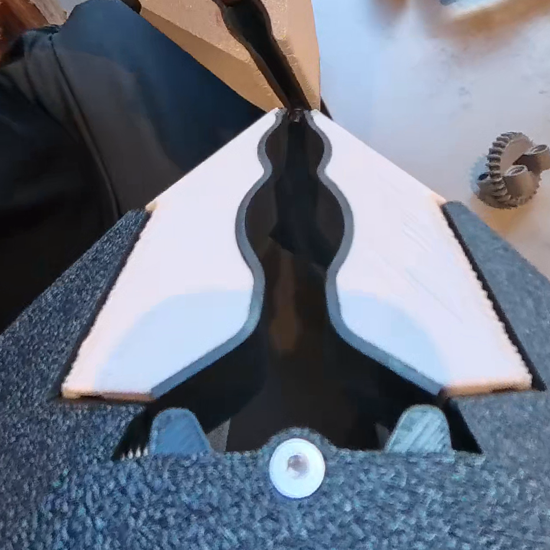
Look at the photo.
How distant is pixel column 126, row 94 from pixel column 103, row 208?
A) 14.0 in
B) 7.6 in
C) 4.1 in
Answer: C
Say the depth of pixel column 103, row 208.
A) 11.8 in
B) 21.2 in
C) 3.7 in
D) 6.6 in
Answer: A
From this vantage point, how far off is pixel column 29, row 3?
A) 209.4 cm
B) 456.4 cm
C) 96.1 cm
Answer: C
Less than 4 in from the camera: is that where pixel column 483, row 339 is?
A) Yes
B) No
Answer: A
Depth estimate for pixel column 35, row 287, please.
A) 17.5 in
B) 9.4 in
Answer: B
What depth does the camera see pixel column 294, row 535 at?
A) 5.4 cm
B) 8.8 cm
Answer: A
